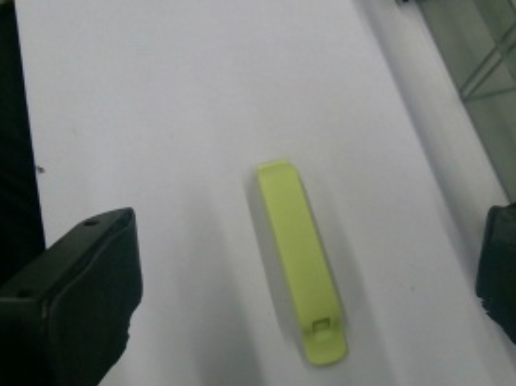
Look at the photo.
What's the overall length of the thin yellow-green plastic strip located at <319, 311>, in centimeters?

6.8

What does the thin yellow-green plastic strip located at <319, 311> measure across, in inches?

0.5

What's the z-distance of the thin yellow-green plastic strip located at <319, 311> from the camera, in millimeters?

128

